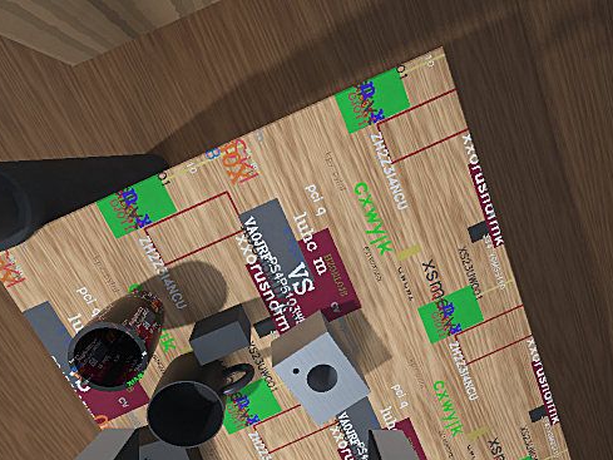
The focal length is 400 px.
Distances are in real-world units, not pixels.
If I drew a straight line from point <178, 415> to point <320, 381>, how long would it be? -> 17 cm.
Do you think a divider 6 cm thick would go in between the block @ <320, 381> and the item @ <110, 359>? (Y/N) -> Y.
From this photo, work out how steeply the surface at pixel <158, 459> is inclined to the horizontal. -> 0°.
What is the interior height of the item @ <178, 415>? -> 6 cm.
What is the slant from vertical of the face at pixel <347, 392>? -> 90°.
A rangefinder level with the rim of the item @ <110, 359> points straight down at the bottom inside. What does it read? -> 10 cm.
